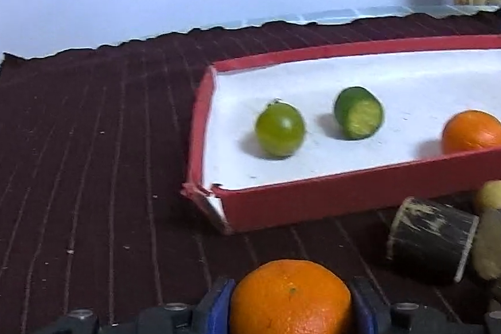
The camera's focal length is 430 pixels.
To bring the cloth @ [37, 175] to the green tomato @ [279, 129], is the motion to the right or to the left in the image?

Right.

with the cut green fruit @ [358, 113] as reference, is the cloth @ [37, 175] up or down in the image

Down.

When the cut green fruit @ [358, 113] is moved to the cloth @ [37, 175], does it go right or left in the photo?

Left.

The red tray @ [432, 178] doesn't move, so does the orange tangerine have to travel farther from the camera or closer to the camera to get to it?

Farther.

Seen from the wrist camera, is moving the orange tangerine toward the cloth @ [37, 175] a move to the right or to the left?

Left.

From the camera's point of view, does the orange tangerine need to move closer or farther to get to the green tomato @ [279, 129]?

Farther.

